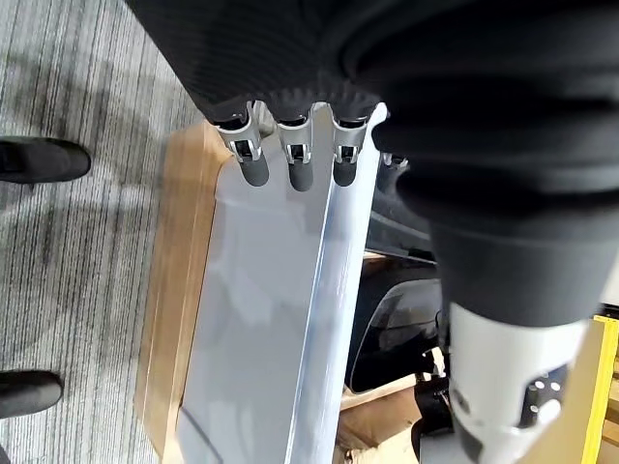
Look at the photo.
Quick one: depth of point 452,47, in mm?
45mm.
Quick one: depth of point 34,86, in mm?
481mm.
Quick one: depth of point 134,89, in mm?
553mm.
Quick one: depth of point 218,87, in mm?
78mm.
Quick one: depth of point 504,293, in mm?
60mm.
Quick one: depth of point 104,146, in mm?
539mm.
